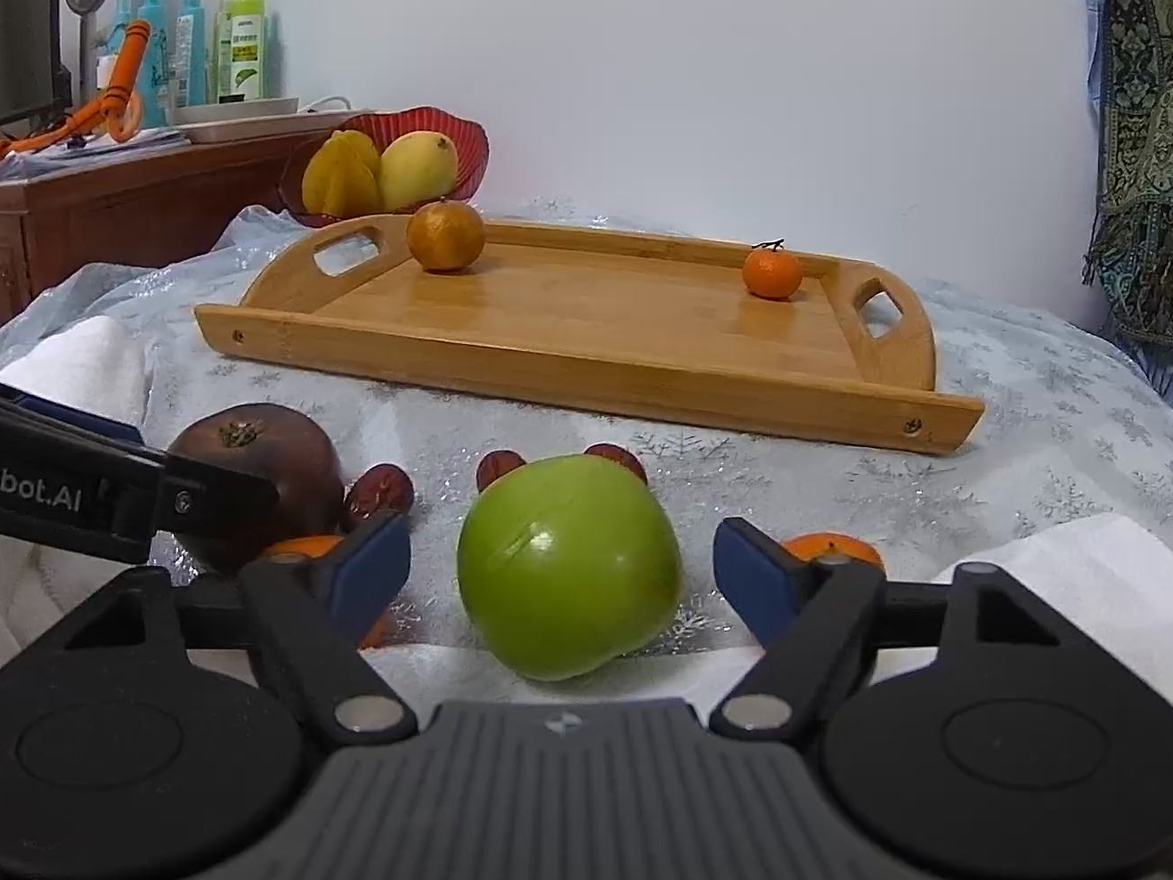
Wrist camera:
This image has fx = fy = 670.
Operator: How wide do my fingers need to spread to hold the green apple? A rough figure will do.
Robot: roughly 53 millimeters
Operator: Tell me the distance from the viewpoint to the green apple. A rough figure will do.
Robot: roughly 139 millimeters
